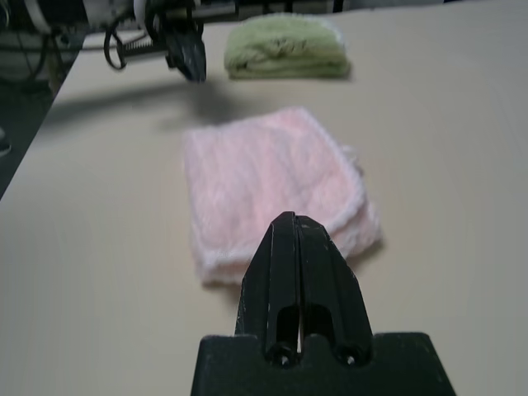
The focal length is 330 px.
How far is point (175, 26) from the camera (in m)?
0.335
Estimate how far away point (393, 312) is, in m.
0.188
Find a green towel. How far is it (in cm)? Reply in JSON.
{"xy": [285, 44], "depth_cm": 40.8}
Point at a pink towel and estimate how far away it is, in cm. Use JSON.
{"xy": [257, 168], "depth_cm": 22.3}
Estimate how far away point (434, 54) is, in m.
0.511
